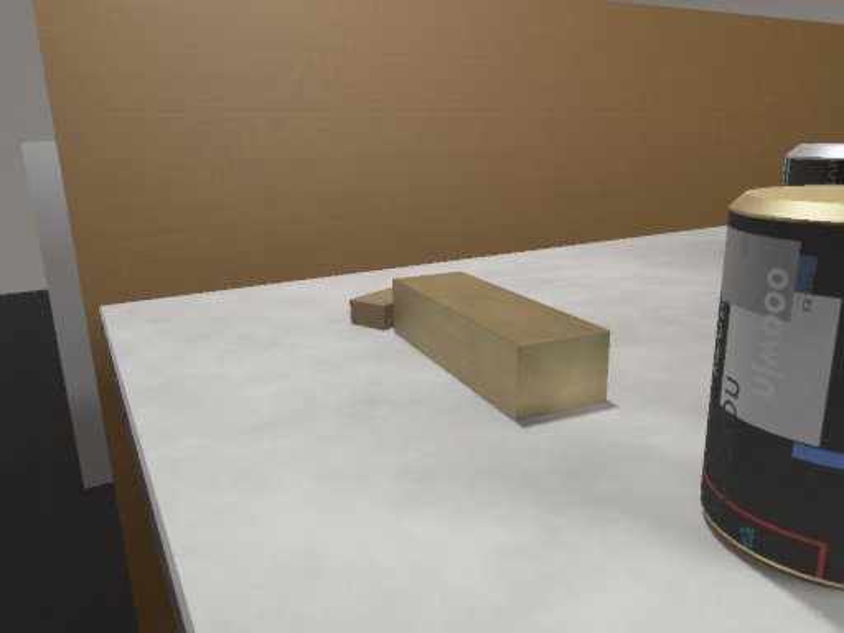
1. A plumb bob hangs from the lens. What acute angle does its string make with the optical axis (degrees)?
74
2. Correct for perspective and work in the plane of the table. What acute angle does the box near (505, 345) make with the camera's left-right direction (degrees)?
67
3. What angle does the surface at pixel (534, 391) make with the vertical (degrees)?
0
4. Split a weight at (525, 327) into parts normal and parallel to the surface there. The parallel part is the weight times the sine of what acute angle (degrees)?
0
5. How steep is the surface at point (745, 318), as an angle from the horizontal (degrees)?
90
